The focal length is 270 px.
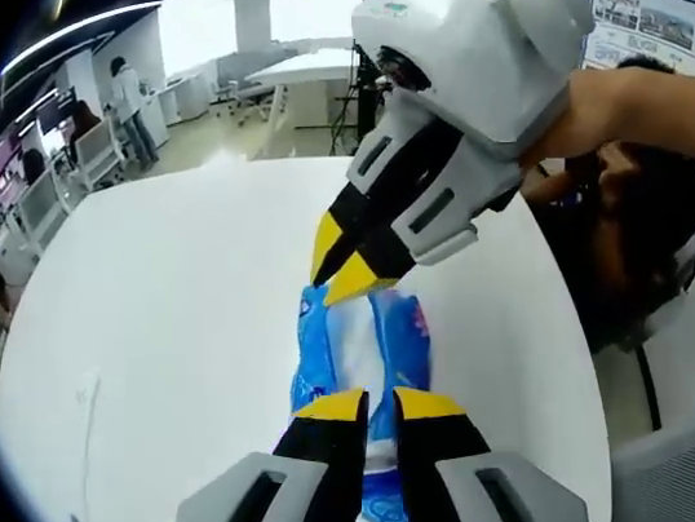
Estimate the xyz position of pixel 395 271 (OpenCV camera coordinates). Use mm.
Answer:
(24, 5, 135)

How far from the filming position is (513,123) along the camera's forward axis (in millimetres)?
68

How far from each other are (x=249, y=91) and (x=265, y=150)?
52.29 inches

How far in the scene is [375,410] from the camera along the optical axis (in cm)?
14.5

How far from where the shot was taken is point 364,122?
740 millimetres

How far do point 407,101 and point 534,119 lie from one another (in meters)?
0.074

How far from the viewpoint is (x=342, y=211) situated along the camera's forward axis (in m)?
0.154

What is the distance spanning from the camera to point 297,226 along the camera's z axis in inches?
13.59

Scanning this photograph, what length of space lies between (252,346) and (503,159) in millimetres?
244

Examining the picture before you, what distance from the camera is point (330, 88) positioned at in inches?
95.40

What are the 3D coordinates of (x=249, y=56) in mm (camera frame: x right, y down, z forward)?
(-1561, -3014, 3026)

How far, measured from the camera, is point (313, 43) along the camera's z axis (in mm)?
3204

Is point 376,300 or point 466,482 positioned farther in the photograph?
point 376,300

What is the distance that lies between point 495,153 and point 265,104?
3.779 meters

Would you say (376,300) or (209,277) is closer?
(376,300)

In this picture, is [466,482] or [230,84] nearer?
[466,482]

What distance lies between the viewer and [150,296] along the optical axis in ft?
0.935

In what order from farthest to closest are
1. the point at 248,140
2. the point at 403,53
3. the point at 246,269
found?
the point at 248,140
the point at 246,269
the point at 403,53

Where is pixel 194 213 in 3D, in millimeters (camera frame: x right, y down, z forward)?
(-251, -77, 390)

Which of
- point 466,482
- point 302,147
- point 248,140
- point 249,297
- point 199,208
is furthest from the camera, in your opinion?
point 248,140

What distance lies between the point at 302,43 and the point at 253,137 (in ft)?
6.925

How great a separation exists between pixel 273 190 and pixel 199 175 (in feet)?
0.690

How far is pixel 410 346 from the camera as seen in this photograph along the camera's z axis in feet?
0.614
